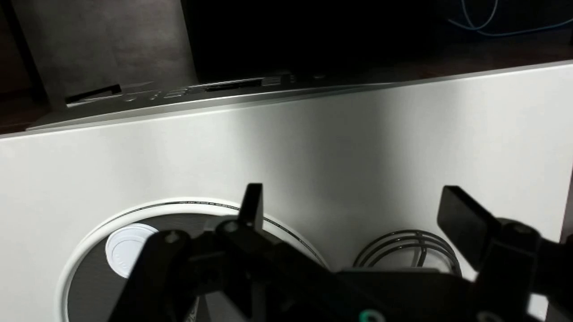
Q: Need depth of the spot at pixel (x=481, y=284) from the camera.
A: 7.8 cm.
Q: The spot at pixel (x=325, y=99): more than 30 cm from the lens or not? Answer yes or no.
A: Yes.
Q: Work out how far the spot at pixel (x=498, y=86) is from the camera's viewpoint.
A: 42.4 cm.
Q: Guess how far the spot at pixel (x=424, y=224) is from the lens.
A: 49.6 cm.
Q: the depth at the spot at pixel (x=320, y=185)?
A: 47.2 cm.
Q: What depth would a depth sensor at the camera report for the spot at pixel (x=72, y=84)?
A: 129.8 cm.
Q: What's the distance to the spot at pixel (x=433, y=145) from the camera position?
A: 45.1 cm.
